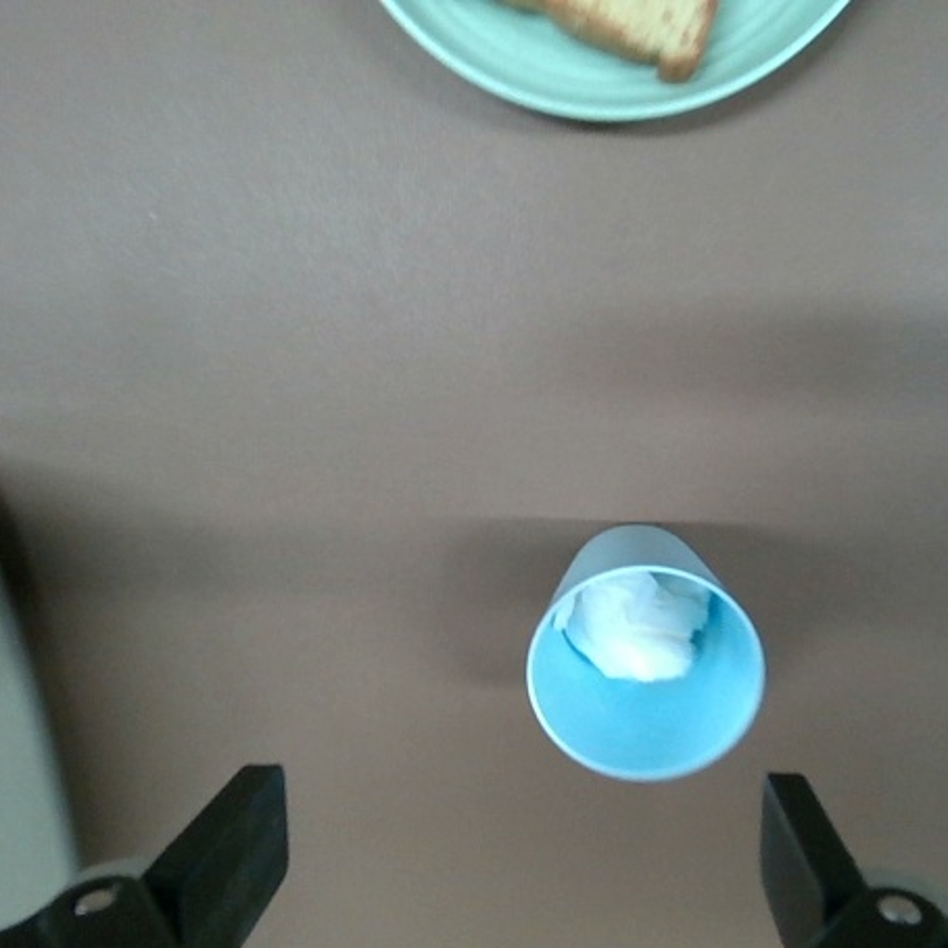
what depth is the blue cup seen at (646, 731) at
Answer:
29.4 cm.
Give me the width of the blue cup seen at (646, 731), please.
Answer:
8.1 cm.
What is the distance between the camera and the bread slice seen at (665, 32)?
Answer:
27.2 cm.
